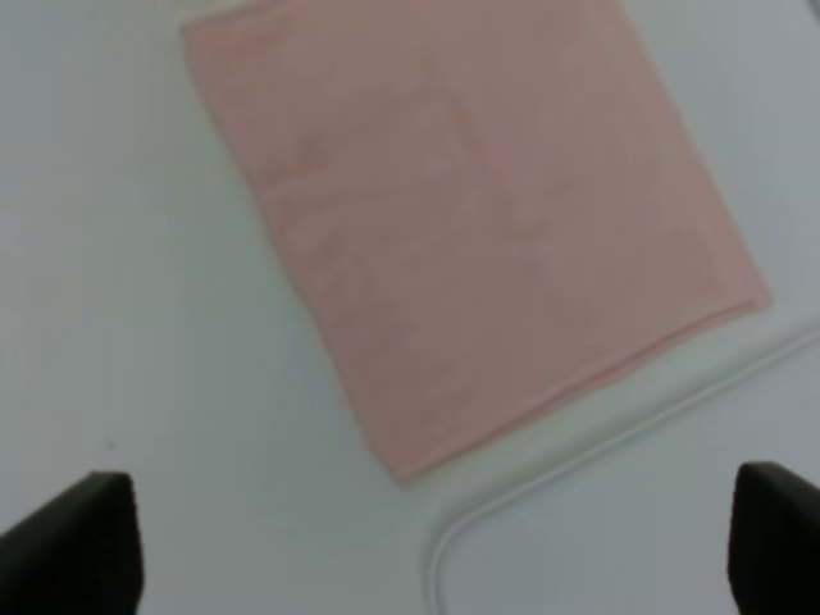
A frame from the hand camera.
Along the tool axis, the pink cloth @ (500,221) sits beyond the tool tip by 290mm.
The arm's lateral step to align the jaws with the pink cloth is 51mm right.
